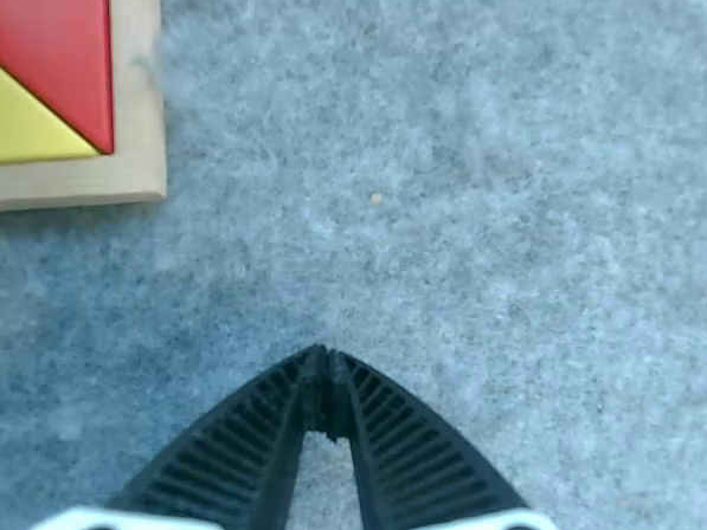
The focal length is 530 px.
What's the camera's distance to pixel x=245, y=228? Reply in plain English. Estimated at 5.4 in.
distance camera pixel x=31, y=386
Reply in plain English. It's about 5.2 in away.
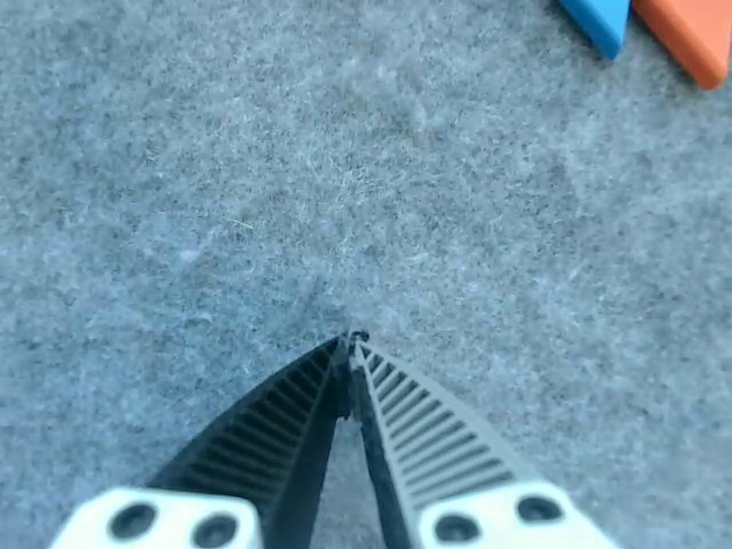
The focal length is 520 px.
What's the camera's distance to pixel x=429, y=79? Reply in plain English. Estimated at 5.3 in.
distance camera pixel x=129, y=390
Reply in plain English. It's about 5.3 in away.
